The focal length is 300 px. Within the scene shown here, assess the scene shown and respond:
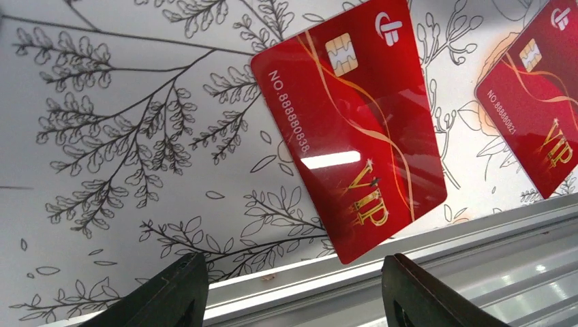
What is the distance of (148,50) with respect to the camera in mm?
73

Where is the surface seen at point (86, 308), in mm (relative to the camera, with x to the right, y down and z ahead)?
(-62, 45, 89)

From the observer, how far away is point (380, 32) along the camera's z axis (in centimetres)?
9.2

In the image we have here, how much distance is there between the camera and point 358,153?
103 mm

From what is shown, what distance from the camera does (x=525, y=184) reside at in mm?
140

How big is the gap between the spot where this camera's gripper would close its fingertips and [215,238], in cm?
2.8

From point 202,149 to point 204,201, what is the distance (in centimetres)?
1.7

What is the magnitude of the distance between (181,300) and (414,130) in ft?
0.306

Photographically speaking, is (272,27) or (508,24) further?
(508,24)

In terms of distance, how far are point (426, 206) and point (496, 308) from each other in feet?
0.307

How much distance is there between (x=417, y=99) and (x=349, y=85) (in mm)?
28

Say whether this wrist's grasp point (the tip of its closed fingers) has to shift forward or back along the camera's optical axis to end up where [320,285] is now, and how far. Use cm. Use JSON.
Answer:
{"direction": "forward", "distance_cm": 3.7}

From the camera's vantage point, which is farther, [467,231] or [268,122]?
[467,231]

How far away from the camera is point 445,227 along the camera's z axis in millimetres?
133

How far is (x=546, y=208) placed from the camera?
0.155 m

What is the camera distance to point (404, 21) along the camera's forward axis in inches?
3.68

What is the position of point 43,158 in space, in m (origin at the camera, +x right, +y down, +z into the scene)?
(-0.062, -0.001, 0.073)

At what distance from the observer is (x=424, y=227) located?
0.126 m

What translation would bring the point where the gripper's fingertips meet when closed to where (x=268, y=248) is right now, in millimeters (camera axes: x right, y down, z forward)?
(-10, -4, 8)

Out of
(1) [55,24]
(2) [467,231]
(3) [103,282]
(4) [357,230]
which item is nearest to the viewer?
(1) [55,24]

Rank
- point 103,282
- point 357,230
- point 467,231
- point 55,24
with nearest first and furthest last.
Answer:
point 55,24 < point 103,282 < point 357,230 < point 467,231

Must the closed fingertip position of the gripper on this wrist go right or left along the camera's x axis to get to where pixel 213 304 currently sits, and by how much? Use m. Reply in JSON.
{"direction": "left", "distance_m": 0.032}

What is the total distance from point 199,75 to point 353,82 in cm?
4.7

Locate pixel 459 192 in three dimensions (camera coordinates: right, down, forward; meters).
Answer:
(0.073, 0.013, 0.127)

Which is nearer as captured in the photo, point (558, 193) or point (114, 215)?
point (114, 215)

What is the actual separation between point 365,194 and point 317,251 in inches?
1.10

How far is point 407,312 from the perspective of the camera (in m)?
0.077
